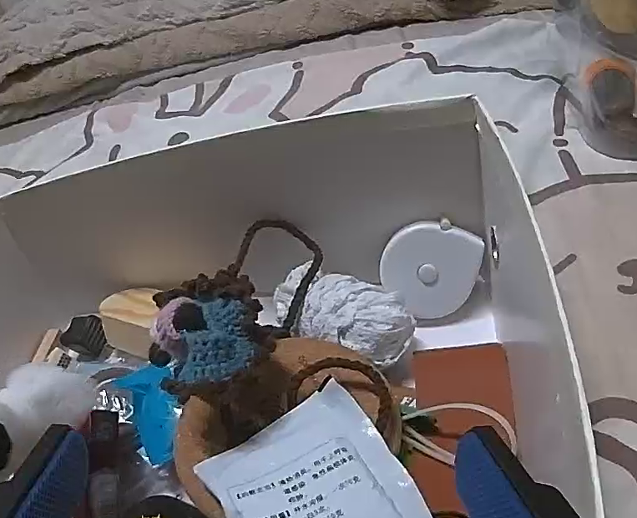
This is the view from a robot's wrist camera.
Distance of pixel (242, 195) from the lens? Measure in mm. Answer in a sentence.
Answer:
From the lens, pixel (242, 195) is about 275 millimetres away.
is pixel (442, 211) nearer to camera compared to pixel (254, 476)
Answer:
no
Verify: pixel (421, 221) has smaller depth from the camera than pixel (527, 390).
Answer:
no
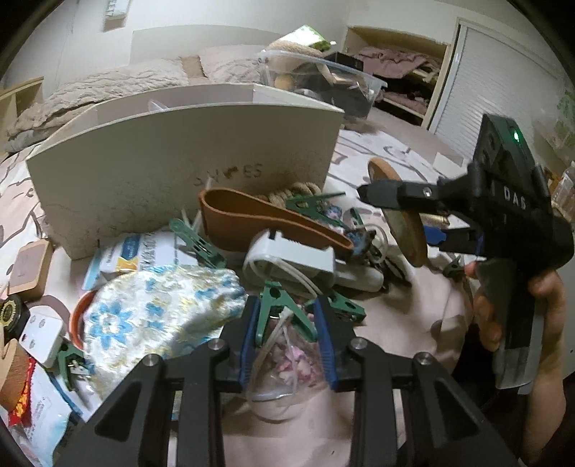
Distance of pixel (141, 197) from the lens? Measure in mm. Answer in a sentence.
Answer:
From the lens, pixel (141, 197) is about 152 millimetres away.
is pixel (436, 288) nearer to camera compared to pixel (177, 261)
Answer:
no
Verify: pixel (286, 433) has smaller depth from the camera than pixel (373, 271).
Answer:
yes
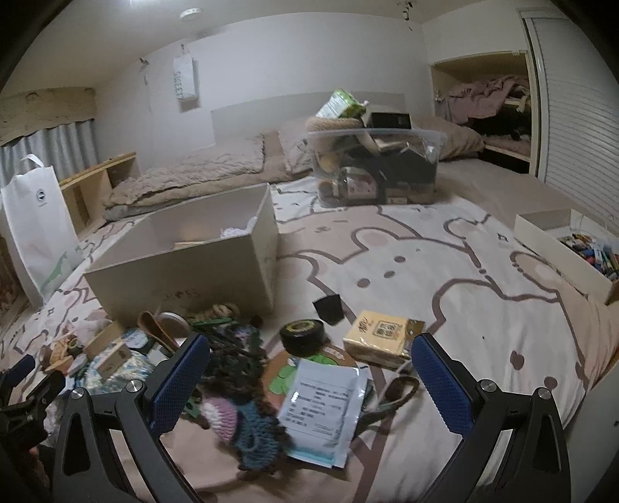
Distance of pixel (261, 110) from the lens? Measure in mm. Answer in a sentence.
Answer:
From the lens, pixel (261, 110) is about 1101 millimetres away.
is pixel (390, 363) nearer to camera compared to pixel (363, 137)
Answer:
yes
Verify: pixel (462, 198) has smaller depth from the camera than pixel (496, 171).
Answer:
yes
